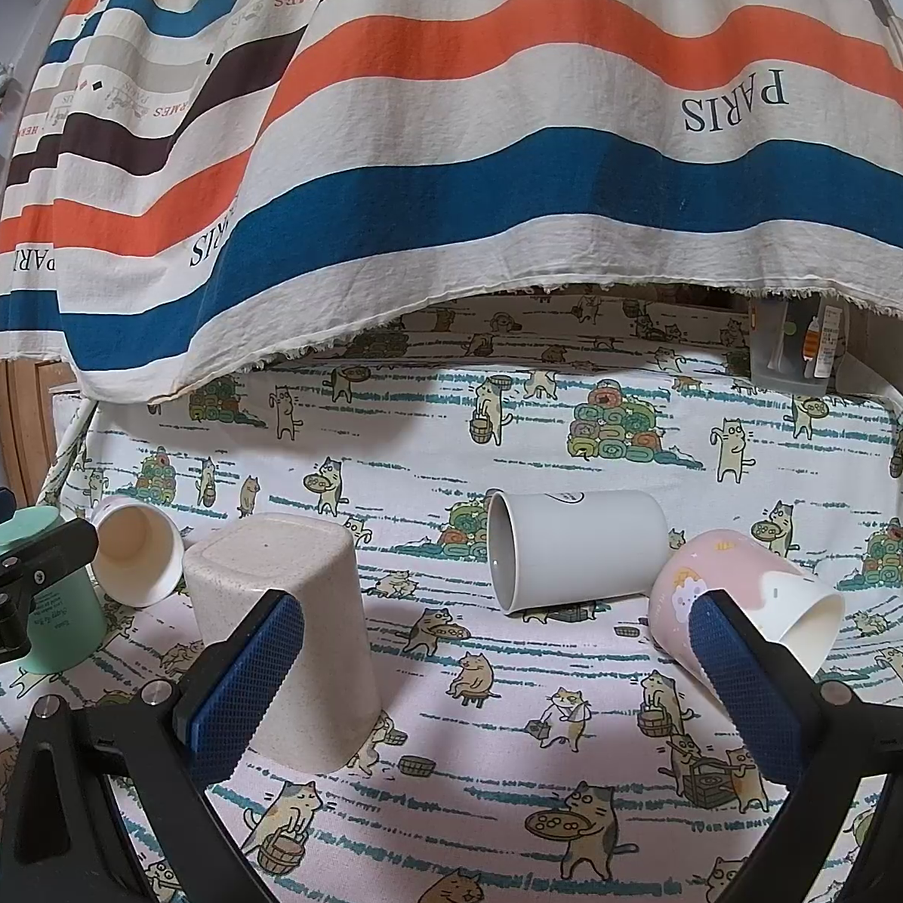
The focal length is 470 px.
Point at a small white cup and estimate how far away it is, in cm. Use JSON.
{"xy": [555, 550], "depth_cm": 27.3}
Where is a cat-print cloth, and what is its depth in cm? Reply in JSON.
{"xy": [546, 772], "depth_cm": 17.5}
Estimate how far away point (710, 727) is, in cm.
19.7
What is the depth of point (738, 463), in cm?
33.9
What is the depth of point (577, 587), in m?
0.283
